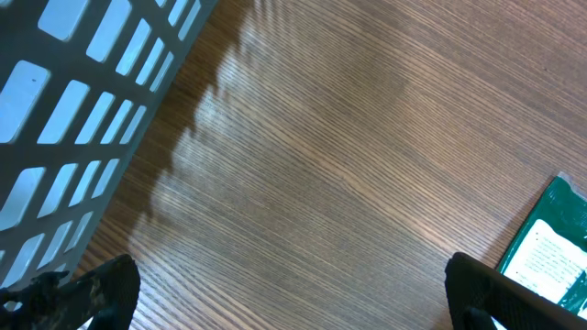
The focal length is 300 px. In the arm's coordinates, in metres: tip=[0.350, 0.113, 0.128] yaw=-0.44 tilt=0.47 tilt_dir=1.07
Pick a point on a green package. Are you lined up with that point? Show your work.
Green package: pixel (543, 262)
Spot straight below the gripper: (287, 210)
Error right in the image ~ 0.205 m
Error up in the image ~ -0.041 m
Image right, in the arm's axes = (cos(yaw), sin(yaw)) = (cos(-0.44), sin(-0.44)) = (0.905, -0.426)
Image up, in the arm's axes = (-sin(yaw), cos(yaw)) = (0.426, 0.905)
Move = error right * image right + error up * image up = 0.205 * (0.905, -0.426) + (-0.041) * (0.426, 0.905) = (0.168, -0.124) m
Target = tip + move = (0.350, 0.113) + (0.168, -0.124) = (0.518, -0.011) m
Distance to move = sqrt(0.168**2 + (-0.124)**2) = 0.209 m
Lined up (within 0.02 m)? 0.209 >= 0.02, so no
